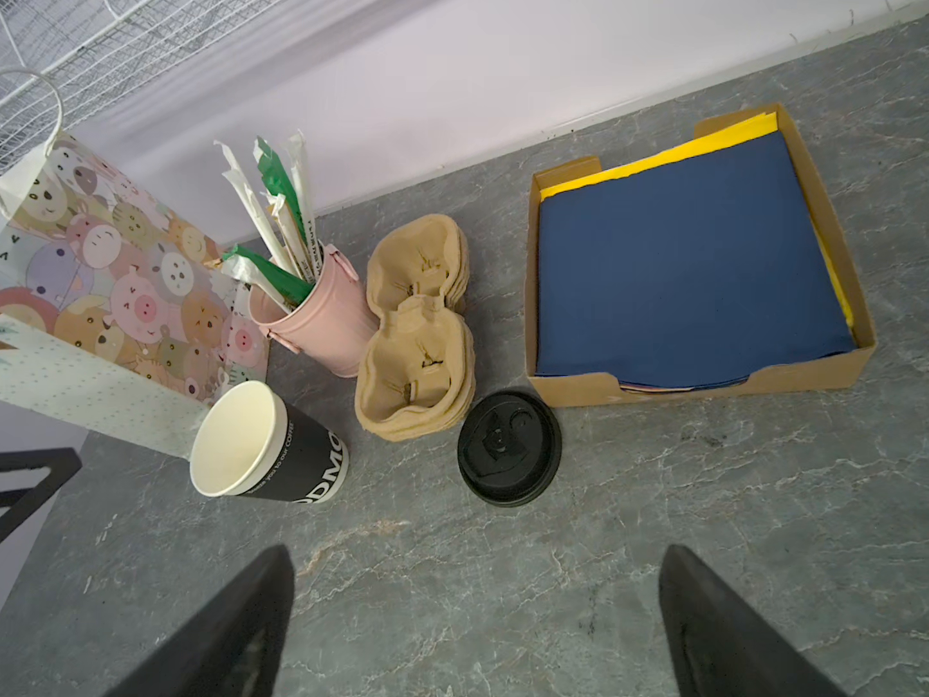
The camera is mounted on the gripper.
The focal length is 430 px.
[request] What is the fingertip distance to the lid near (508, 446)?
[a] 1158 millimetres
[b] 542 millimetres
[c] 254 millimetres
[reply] c
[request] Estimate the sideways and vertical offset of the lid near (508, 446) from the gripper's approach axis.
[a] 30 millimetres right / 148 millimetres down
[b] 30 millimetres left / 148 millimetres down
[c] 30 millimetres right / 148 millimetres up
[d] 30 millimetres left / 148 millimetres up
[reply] a
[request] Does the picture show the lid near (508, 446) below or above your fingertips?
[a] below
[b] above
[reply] b
